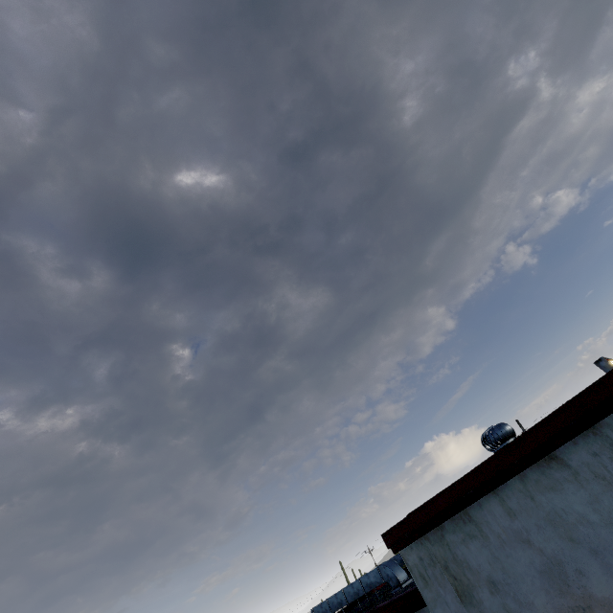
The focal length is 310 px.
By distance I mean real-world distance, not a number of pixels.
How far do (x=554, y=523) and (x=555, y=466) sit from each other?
538mm

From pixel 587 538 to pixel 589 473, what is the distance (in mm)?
584

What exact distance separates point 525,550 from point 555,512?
0.54 meters

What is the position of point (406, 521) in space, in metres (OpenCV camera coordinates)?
(1.34, 2.88, 4.11)

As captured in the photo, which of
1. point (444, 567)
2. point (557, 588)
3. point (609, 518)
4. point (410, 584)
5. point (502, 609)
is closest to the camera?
point (609, 518)

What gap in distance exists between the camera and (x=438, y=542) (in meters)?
3.84

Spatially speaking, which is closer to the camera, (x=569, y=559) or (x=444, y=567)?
(x=569, y=559)

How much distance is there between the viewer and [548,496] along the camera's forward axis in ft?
10.2

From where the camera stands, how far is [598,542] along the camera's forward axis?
2793mm

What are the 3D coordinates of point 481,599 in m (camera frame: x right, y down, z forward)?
(1.95, 3.26, 3.42)

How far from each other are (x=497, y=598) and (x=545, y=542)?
88 cm

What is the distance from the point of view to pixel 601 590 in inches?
108

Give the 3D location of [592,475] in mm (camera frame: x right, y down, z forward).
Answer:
(2685, 1588, 2879)

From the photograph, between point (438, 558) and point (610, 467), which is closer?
point (610, 467)

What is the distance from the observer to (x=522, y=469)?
10.6 feet

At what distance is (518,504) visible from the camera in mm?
3275

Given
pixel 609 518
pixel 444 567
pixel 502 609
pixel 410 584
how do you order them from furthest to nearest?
pixel 410 584
pixel 444 567
pixel 502 609
pixel 609 518

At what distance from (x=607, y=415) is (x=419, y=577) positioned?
3.05 meters

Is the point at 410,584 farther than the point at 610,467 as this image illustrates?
Yes

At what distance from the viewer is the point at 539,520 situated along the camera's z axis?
3.12 meters

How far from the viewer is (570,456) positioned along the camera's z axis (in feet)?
9.89

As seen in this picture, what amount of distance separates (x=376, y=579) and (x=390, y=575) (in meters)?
0.62

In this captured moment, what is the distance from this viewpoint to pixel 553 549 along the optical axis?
9.90 feet
